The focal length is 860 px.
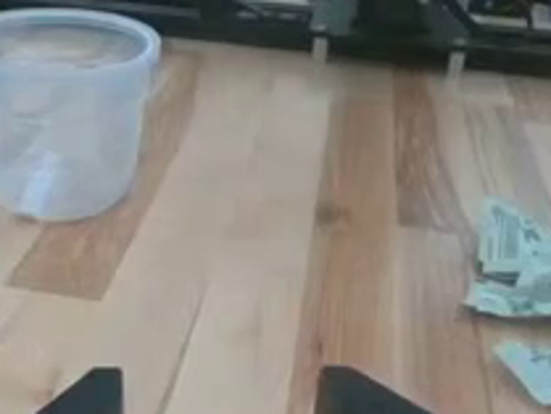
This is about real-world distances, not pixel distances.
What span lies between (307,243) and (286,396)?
12.1 cm

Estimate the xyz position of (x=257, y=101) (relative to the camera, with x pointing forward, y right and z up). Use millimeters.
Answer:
(621, -15, 75)

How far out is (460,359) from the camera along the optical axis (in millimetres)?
372

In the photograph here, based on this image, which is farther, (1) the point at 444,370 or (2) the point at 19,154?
(2) the point at 19,154

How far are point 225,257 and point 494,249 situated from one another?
0.443ft

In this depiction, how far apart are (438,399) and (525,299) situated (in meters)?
0.087

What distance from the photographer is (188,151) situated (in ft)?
1.750

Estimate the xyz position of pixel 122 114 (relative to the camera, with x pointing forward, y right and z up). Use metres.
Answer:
(0.418, -0.076, 0.045)

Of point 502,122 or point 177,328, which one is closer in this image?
point 177,328

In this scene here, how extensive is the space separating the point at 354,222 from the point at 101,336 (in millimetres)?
170

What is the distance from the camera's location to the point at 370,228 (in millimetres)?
467

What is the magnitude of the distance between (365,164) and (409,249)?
10.0 cm

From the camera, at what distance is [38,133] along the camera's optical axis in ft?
1.306

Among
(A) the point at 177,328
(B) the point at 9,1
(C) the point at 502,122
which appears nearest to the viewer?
(A) the point at 177,328

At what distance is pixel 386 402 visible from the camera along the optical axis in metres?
0.095

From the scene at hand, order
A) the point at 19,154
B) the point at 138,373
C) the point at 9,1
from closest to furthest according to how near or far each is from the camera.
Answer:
the point at 138,373 → the point at 19,154 → the point at 9,1

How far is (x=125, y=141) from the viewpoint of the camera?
0.434 m

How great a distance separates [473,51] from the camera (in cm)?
73.3

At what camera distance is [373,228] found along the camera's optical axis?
1.532 feet

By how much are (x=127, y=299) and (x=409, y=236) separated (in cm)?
16.2

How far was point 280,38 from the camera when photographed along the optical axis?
73.7 cm

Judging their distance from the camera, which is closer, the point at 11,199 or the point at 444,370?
the point at 444,370

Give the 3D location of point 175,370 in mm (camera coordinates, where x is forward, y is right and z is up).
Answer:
(341, -41, -66)
